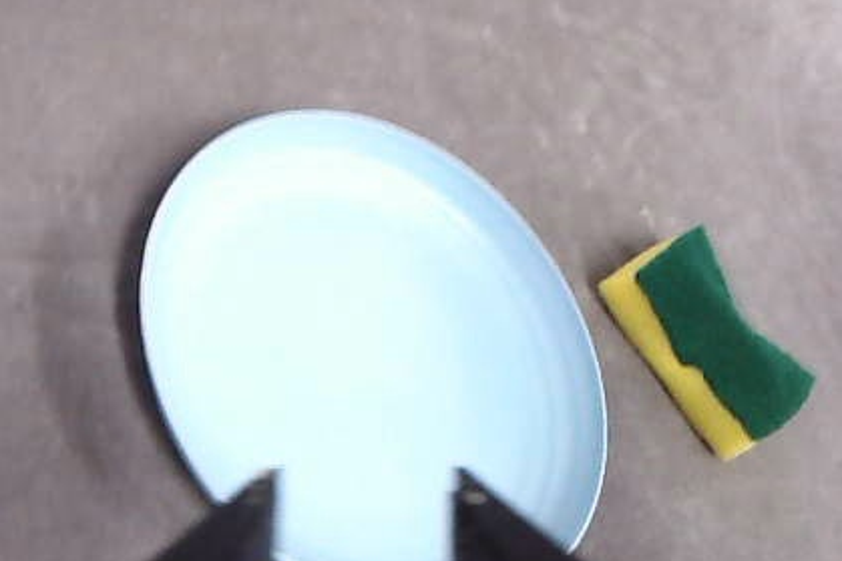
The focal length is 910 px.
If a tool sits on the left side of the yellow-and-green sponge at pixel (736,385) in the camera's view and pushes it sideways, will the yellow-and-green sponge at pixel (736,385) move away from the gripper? yes
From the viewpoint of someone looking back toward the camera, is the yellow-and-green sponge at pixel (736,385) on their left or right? left
